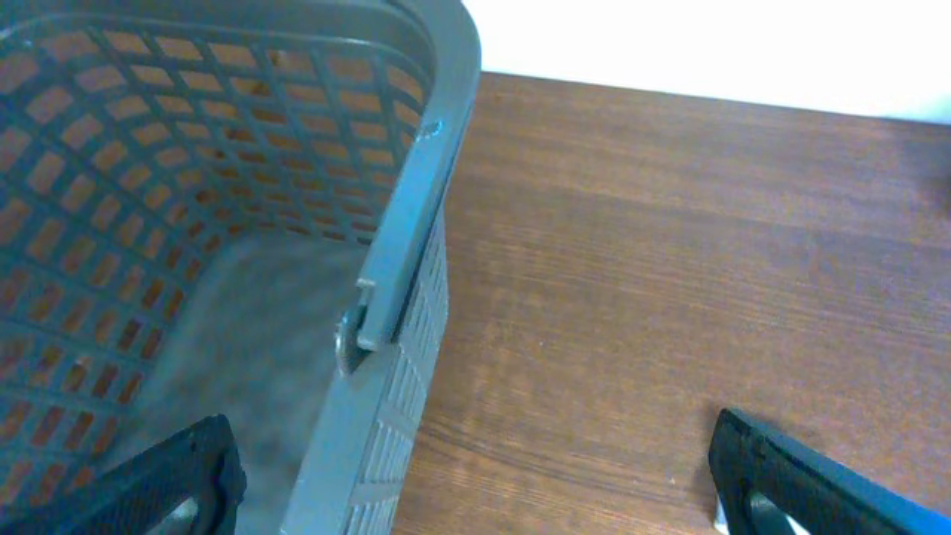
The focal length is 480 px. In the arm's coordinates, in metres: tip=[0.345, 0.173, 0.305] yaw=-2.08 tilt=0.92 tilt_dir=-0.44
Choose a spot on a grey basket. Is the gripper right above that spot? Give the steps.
Grey basket: at (403, 268)
Where the gripper would land: (513, 492)
Error right in the image ≈ -0.026 m
Error up in the image ≈ 0.057 m
Image right, in the arm's axes = (cos(yaw), sin(yaw)) = (cos(-2.08), sin(-2.08)) = (-0.487, -0.873)
Image up, in the arm's axes = (-sin(yaw), cos(yaw)) = (0.873, -0.487)
Move = error right × image right + error up × image up = -0.026 × (-0.487, -0.873) + 0.057 × (0.873, -0.487) = (0.062, -0.005) m
Target = tip + move = (0.345, 0.173) + (0.062, -0.005) = (0.407, 0.168) m
Distance to move = √(0.062² + (-0.005)²) = 0.062 m
Lined up (within 0.02 m)? 0.062 ≥ 0.02, so no
